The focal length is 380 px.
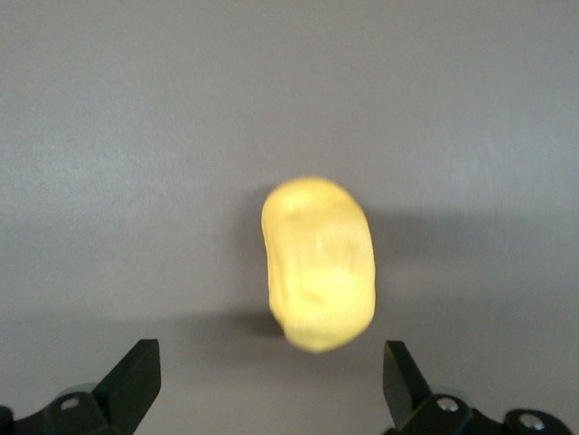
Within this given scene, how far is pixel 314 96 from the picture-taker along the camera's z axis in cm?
22.8

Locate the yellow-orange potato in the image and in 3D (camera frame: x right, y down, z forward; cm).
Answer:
[318, 263], at (1.4, 2.2, 18.4)

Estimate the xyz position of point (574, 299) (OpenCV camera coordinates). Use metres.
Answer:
(0.181, 0.052, 0.236)

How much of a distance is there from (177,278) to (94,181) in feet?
0.247

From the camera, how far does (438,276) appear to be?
0.765 feet

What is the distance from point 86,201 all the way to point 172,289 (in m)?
0.072

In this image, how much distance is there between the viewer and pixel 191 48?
22.5 centimetres

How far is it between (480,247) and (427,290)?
0.042 meters

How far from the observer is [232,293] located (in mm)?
230

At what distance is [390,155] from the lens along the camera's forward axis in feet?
0.755

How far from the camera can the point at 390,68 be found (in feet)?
0.749

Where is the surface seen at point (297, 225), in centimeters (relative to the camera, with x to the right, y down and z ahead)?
(0.4, 0.4, 18.6)

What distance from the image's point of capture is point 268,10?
0.225m

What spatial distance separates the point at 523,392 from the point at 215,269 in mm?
210

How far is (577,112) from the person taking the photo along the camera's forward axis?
0.232m
